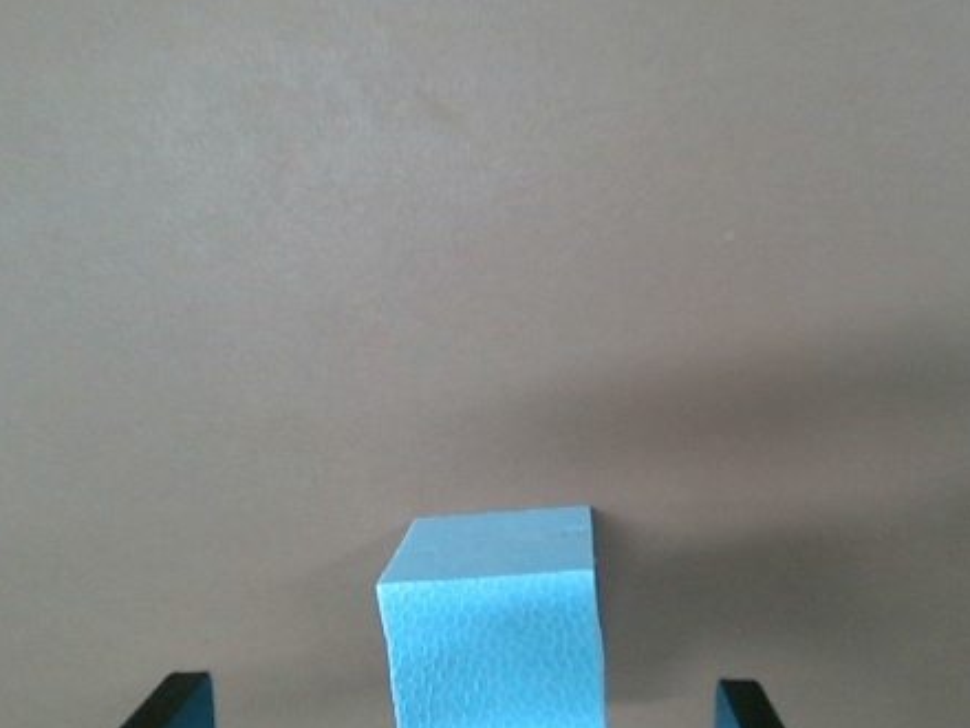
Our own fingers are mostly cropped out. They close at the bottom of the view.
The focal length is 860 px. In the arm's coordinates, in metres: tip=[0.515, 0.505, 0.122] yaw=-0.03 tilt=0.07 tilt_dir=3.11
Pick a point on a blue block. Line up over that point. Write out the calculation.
Blue block: pixel (494, 647)
Where the gripper would land: (499, 589)
Gap right in the image ~ -0.002 m
Gap up in the image ~ -0.016 m
Image right, in the arm's axes = (cos(yaw), sin(yaw)) = (cos(-0.03), sin(-0.03)) = (1.000, -0.030)
Image up, in the arm's axes = (-sin(yaw), cos(yaw)) = (0.030, 1.000)
Move = gap right * image right + gap up * image up = -0.002 * (1.000, -0.030) + (-0.016) * (0.030, 1.000) = (-0.002, -0.016) m
New position = tip + move = (0.515, 0.505) + (-0.002, -0.016) = (0.513, 0.489) m
Length of the move = sqrt((-0.002)**2 + (-0.016)**2) = 0.016 m
Lined up before moving (within 0.02 m)? 0.016 < 0.02, so yes
